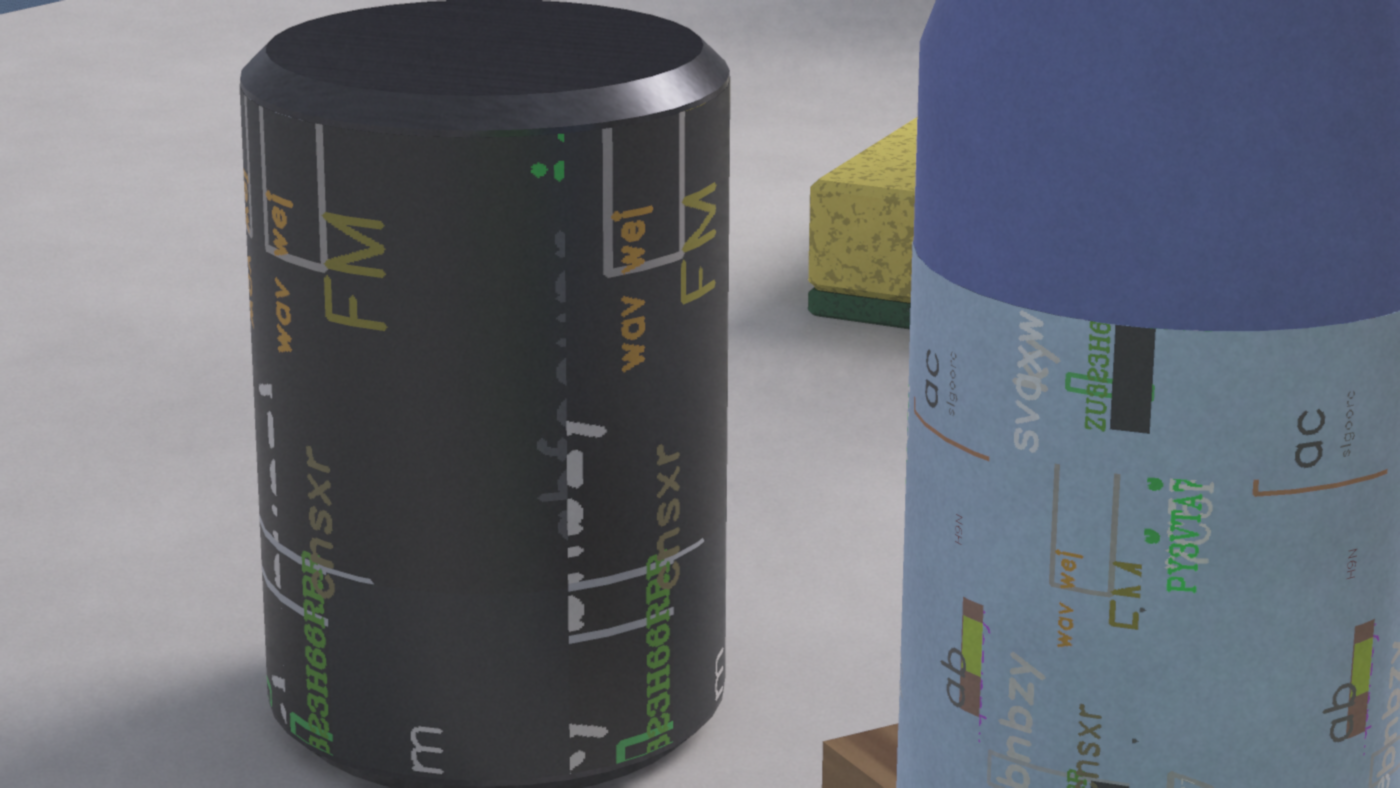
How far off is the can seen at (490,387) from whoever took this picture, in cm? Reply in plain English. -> 43.6 cm, roughly.
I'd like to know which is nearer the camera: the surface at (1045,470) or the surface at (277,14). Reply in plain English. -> Should be the surface at (1045,470).
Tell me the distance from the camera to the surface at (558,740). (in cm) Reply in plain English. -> It's about 45.6 cm away.
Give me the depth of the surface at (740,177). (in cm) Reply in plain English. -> That's 80.4 cm.
